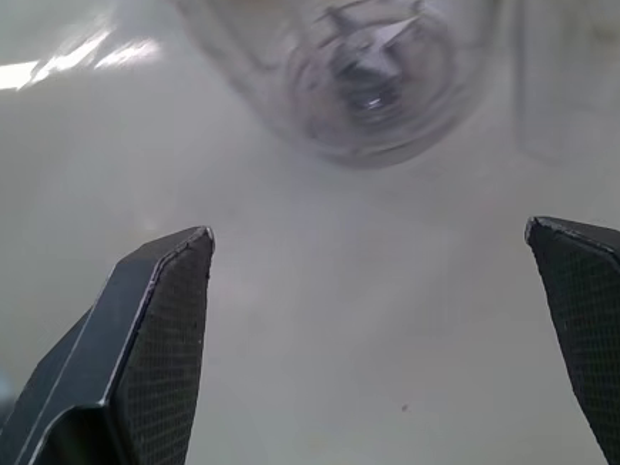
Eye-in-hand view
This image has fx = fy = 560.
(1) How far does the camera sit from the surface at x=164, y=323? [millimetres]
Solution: About 72 mm from the camera.
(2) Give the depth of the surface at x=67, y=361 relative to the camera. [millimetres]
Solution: I'd estimate 62 mm.
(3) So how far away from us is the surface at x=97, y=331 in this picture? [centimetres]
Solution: 6.5 cm or so.
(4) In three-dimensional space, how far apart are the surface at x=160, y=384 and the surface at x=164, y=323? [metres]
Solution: approx 0.008 m
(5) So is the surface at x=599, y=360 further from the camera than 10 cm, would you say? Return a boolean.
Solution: false
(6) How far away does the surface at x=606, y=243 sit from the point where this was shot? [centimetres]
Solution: Approximately 8.0 cm.
